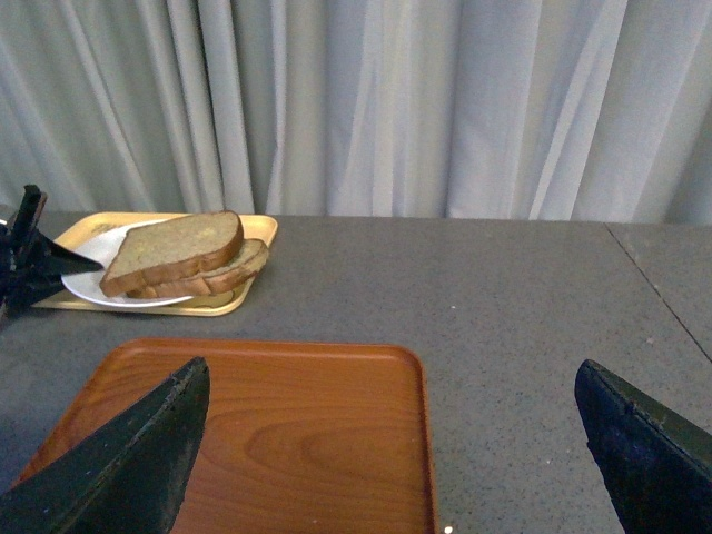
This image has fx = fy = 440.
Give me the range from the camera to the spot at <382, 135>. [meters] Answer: approximately 0.603 meters
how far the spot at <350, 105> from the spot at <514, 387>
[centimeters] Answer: approximately 39.7 centimeters
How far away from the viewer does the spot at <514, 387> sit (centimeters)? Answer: approximately 40.5 centimeters
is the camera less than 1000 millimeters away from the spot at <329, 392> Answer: yes
